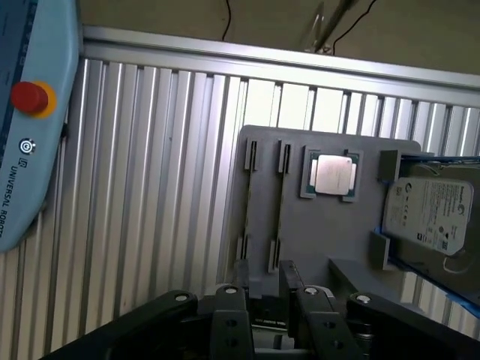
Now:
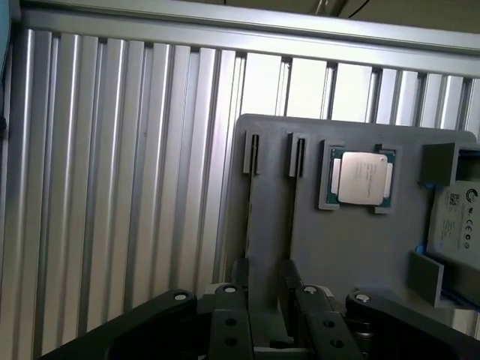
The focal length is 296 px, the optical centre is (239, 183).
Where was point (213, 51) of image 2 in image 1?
[223, 77]
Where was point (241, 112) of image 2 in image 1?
[244, 124]
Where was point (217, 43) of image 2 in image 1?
[227, 71]
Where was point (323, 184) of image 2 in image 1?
[304, 179]
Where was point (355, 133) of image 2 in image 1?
[329, 141]
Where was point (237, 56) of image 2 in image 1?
[241, 81]
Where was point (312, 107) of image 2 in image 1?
[297, 121]
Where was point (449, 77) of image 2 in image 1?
[401, 100]
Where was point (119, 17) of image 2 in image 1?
[153, 51]
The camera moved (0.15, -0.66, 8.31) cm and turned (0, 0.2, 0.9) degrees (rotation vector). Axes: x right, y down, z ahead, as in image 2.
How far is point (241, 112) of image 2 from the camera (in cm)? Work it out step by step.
Same point in image 1: (244, 124)
Lens distortion: small
Without the rotation = (244, 124) rotated by (0, -0.2, -0.9) degrees = (242, 124)
Shift in y = 124 - 112 = 12 px
Pixels from centre = 124 - 183 = -59 px
Depth = (focal length * move down - pixels from centre * move ahead) / shift = (296 * (-0.66) - (-59) * 8.31) / 12 = (-195.36 - (-490.29)) / 12 = 294.93 / 12 = 24.6 cm
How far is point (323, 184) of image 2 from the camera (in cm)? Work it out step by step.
Same point in image 1: (304, 179)
Lens distortion: small
Without the rotation = (304, 179) rotated by (0, -0.2, -0.9) degrees = (303, 178)
Shift in x = 303 - 323 = -20 px
Pixels from centre = 303 - 239 = 64 px
Depth = (focal length * move right - pixels from centre * move ahead) / shift = (296 * 0.15 - 64 * 8.31) / (-20) = (44.4 - 531.84) / (-20) = -487.44 / (-20) = 24.4 cm
